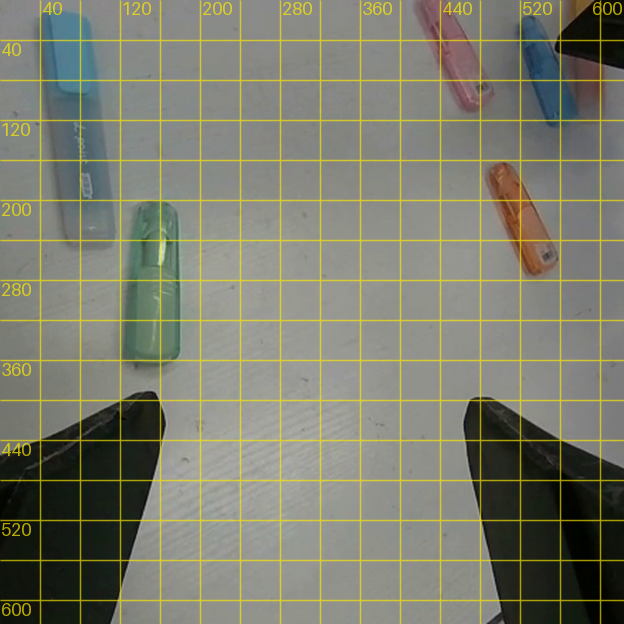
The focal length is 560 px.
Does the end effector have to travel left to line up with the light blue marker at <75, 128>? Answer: yes
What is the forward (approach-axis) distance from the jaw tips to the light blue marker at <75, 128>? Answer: about 0.173 m
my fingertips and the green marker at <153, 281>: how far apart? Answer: about 0.167 m
